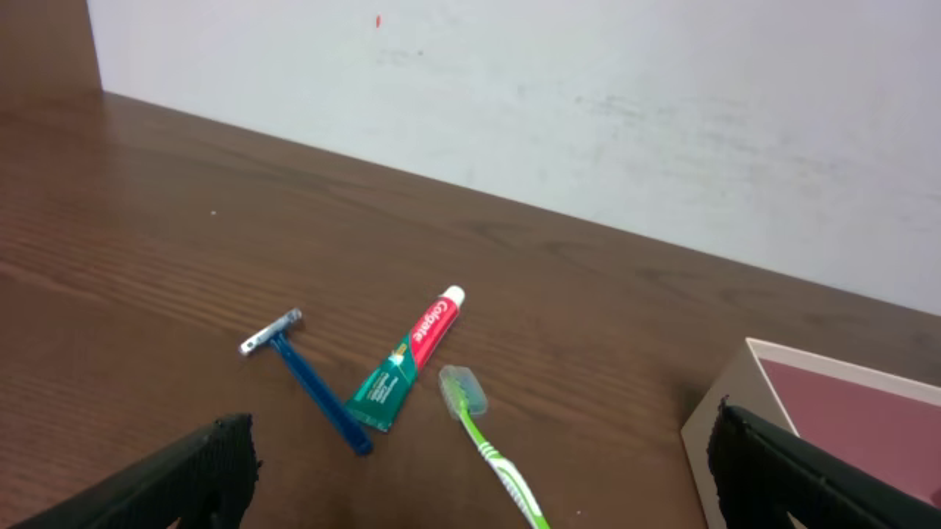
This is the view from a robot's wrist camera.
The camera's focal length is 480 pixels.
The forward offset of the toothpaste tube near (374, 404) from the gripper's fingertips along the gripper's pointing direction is 15.3 centimetres.
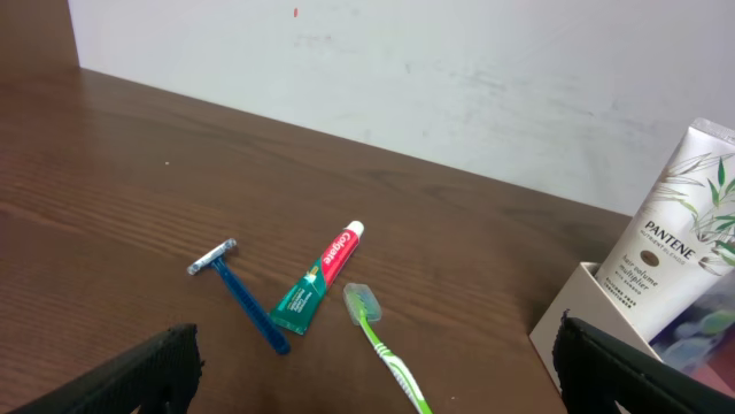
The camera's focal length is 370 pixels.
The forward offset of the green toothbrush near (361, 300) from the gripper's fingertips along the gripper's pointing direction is 18.1 centimetres.
